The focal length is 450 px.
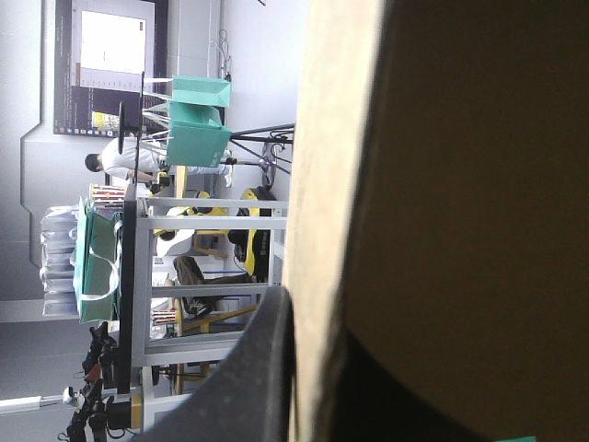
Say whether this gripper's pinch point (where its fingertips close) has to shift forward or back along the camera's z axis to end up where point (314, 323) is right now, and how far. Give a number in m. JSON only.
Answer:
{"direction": "back", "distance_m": 0.026}

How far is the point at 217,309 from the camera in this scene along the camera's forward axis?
3999 millimetres

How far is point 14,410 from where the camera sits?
85.44 inches

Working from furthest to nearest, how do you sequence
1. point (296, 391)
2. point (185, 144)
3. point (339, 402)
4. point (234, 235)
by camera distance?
point (234, 235) → point (185, 144) → point (296, 391) → point (339, 402)

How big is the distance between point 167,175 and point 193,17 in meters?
2.73

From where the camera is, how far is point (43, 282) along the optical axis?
7.611 feet

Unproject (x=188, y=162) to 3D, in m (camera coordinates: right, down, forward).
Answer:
(-0.694, -0.242, 3.075)

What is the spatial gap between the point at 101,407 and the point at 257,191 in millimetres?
2333

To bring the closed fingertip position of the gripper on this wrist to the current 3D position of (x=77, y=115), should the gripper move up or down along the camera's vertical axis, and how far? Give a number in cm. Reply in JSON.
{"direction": "up", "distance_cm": 104.9}

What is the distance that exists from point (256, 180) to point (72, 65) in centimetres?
304.8

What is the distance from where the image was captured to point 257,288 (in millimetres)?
3322

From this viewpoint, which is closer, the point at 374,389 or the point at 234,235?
the point at 374,389

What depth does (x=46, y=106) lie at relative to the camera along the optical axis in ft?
18.30

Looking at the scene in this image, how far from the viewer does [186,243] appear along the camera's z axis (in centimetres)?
484.4

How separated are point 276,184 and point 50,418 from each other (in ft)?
7.85

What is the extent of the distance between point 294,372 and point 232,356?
0.99 inches

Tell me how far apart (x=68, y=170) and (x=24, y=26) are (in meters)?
1.76

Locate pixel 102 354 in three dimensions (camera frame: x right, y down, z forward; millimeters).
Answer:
(-1013, 839, 2472)

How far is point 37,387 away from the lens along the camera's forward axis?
416.3cm

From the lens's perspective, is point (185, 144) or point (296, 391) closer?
point (296, 391)

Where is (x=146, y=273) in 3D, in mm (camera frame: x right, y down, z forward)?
(-605, 315, 1920)

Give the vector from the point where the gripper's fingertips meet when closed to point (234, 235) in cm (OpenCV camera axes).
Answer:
(-53.9, 32.0, 418.8)

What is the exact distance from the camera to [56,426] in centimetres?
324.0

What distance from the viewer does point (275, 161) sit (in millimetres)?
3677

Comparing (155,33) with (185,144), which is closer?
(185,144)

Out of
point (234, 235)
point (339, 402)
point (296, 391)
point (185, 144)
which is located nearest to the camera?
point (339, 402)

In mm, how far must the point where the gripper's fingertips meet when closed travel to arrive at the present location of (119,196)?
2439
